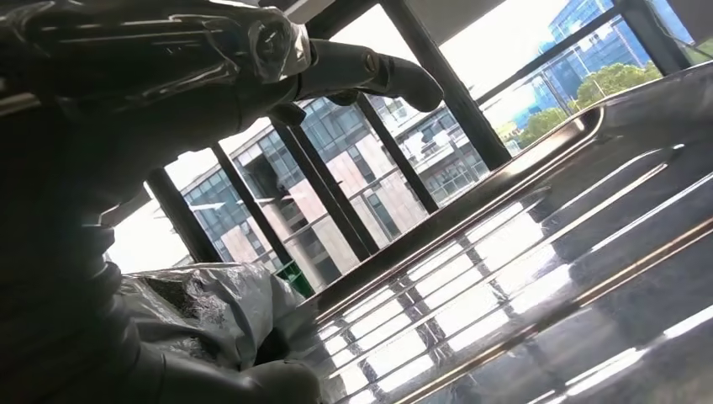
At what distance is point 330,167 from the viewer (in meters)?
2.158

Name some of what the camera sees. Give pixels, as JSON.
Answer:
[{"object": "shiny tray", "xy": [522, 278]}]

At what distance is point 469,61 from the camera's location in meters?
2.007

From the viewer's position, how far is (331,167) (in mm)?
2158

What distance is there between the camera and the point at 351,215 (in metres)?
2.164
